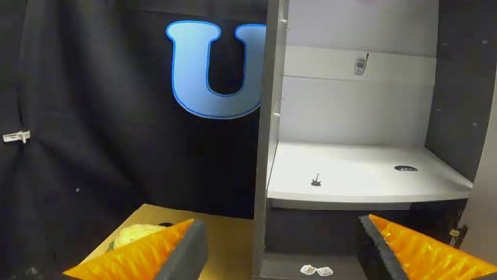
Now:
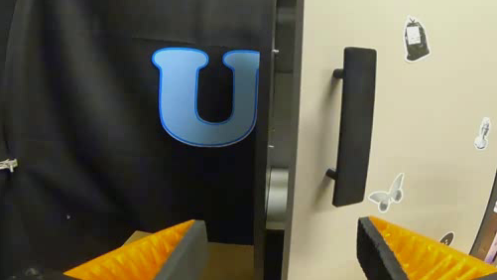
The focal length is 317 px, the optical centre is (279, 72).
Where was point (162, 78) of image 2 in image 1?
[175, 51]
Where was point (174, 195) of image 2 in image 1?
[183, 164]
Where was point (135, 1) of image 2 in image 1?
out of view
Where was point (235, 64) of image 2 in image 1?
[247, 36]
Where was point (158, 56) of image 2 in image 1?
[171, 28]
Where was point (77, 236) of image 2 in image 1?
[86, 207]
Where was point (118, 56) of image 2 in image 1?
[133, 29]
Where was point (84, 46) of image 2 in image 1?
[100, 20]
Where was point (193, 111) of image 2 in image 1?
[205, 83]
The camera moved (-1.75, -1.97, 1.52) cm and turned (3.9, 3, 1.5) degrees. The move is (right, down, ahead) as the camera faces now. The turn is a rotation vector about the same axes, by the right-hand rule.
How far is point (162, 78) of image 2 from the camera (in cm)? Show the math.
Match in image 1: (175, 51)
Lens distortion: too large to triangulate
Depth ≈ 81.0 cm
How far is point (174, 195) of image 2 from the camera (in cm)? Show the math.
Match in image 1: (183, 164)
Lens distortion: too large to triangulate
Depth ≈ 80.5 cm
